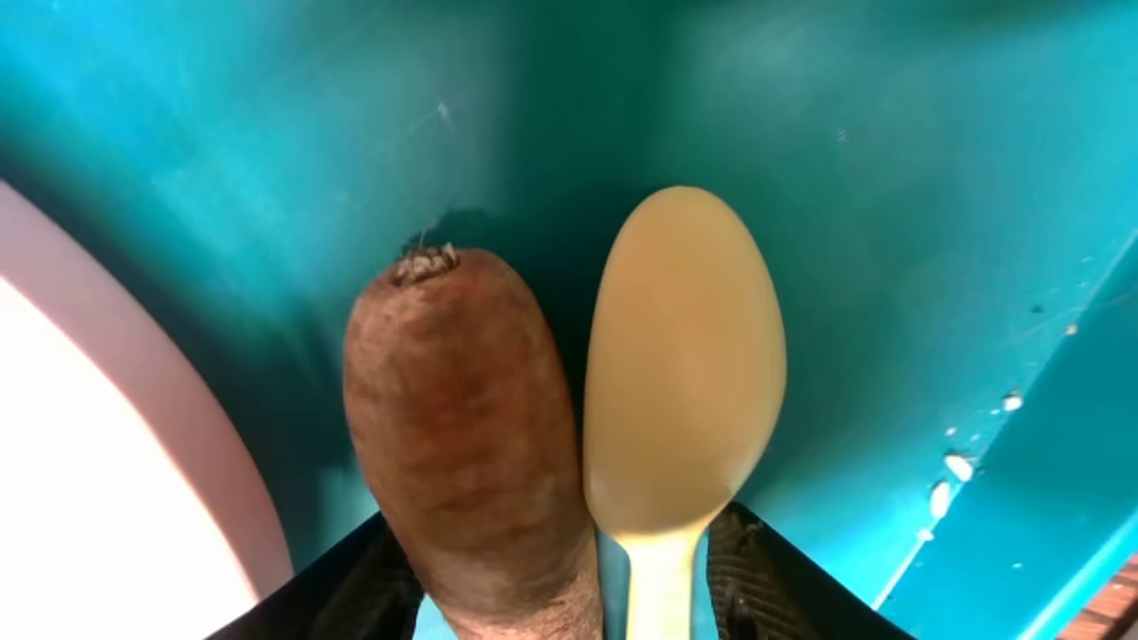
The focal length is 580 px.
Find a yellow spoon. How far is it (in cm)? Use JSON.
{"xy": [685, 356], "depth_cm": 7.1}
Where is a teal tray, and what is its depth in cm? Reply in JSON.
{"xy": [854, 144], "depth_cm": 7.0}
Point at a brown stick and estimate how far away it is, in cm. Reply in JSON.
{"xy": [473, 443], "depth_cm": 6.4}
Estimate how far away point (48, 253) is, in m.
0.07
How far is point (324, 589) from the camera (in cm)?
6.3
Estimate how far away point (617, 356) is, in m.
0.07
